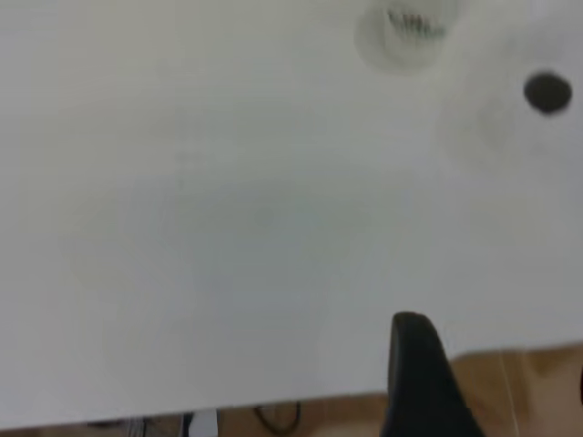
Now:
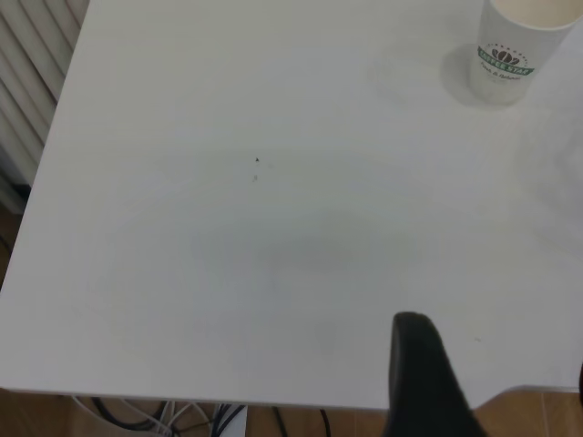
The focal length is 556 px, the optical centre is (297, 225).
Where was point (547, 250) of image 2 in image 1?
[479, 209]
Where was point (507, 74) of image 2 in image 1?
[421, 34]
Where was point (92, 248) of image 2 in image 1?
[23, 275]
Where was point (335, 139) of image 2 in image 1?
[260, 124]
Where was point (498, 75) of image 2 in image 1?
[412, 37]
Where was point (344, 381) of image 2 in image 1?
[302, 368]
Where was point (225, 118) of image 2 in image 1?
[142, 117]
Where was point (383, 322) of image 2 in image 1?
[331, 305]
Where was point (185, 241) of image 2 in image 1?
[120, 254]
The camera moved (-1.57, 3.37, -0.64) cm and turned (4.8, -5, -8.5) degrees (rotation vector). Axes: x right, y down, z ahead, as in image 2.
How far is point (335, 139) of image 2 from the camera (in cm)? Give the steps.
In image 1: (260, 124)
Lens distortion: small
With the camera's turn undone = (260, 124) rotated by (-4.8, 5, 8.5) degrees = (320, 171)
Disparity in y = 171 - 139 = 32 px
Pixels from centre = 171 - 225 = -54 px
Depth = (focal length * move down - pixels from centre * move ahead) / disparity = (556 * 3.37 - (-54) * (-0.64)) / 32 = (1873.72 - 34.56) / 32 = 1839.16 / 32 = 57.5 cm
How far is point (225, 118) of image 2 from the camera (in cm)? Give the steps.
In image 1: (142, 117)
Lens distortion: small
With the camera's turn undone = (142, 117) rotated by (-4.8, 5, 8.5) degrees = (208, 149)
Disparity in y = 149 - 118 = 31 px
Pixels from centre = 149 - 225 = -76 px
Depth = (focal length * move down - pixels from centre * move ahead) / disparity = (556 * 3.37 - (-76) * (-0.64)) / 31 = (1873.72 - 48.64) / 31 = 1825.08 / 31 = 58.9 cm
